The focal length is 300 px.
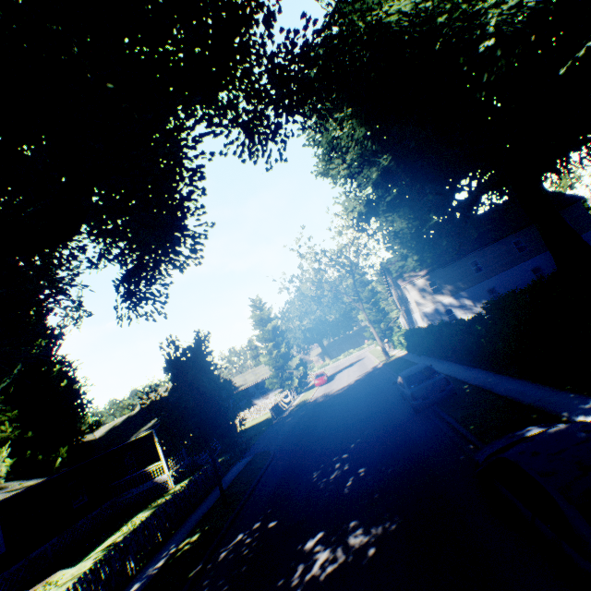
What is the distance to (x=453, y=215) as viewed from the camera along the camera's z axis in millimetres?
24500

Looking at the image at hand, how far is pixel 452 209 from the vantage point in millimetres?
23875

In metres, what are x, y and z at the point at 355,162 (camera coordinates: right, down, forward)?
(5.45, -12.20, 27.02)

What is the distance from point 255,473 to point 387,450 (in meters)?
7.88

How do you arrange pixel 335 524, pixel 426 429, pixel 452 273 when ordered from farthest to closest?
pixel 452 273 > pixel 426 429 > pixel 335 524

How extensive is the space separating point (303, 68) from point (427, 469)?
16.1 m

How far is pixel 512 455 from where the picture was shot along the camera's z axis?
14.9 feet

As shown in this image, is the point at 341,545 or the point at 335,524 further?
the point at 335,524

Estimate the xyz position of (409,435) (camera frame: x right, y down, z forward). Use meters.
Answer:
(4.34, 5.33, 11.25)

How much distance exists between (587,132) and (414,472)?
82.5 feet

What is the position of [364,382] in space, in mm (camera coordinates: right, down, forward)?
(6366, 8075, 27344)

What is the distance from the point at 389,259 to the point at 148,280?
24.7 m

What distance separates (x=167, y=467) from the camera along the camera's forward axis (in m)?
21.8

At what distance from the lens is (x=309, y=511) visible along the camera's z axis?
9180mm

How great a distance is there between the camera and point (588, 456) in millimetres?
3723

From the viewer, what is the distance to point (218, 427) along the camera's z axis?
44.5 ft

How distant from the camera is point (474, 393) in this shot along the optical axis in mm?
11969

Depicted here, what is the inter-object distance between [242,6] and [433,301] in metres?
30.1

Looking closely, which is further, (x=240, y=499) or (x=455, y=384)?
(x=455, y=384)

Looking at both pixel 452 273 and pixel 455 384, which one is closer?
pixel 455 384

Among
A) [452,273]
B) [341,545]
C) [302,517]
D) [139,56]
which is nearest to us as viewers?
[341,545]

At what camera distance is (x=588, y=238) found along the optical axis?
3117 cm

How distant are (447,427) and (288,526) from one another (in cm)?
624
